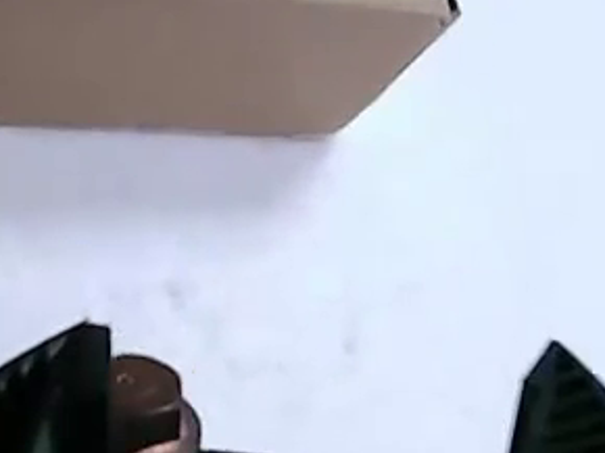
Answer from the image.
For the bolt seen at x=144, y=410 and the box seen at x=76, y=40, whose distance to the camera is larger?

the box

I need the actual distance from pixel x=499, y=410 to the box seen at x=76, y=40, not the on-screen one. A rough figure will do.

168 mm

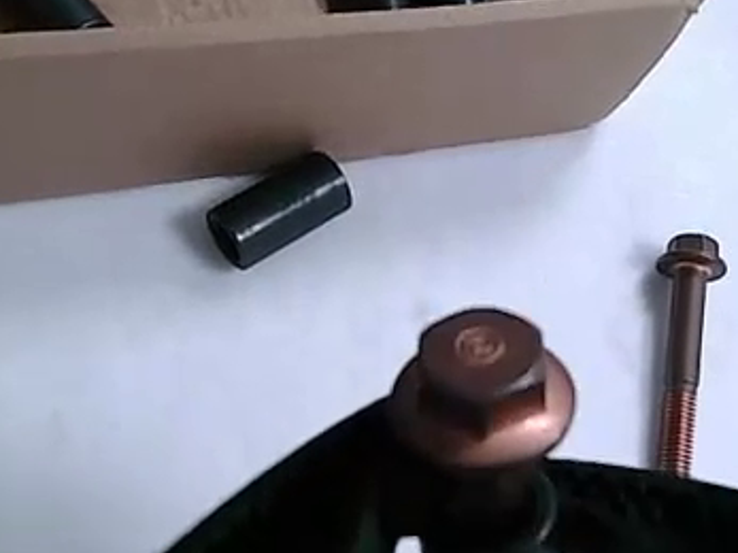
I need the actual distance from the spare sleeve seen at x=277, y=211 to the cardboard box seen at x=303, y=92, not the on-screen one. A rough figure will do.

32 mm

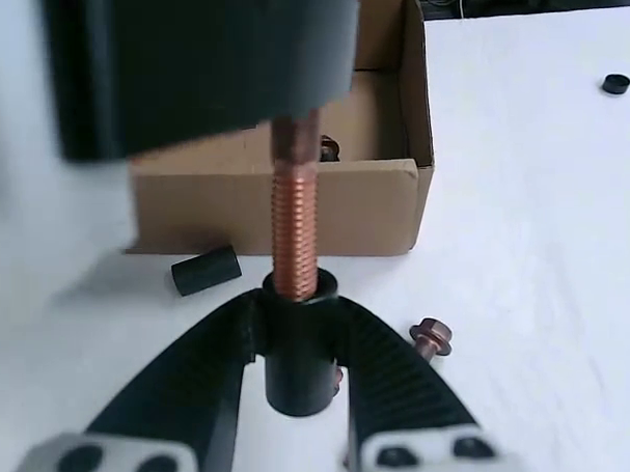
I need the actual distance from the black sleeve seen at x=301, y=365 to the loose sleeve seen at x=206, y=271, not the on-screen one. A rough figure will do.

131 mm

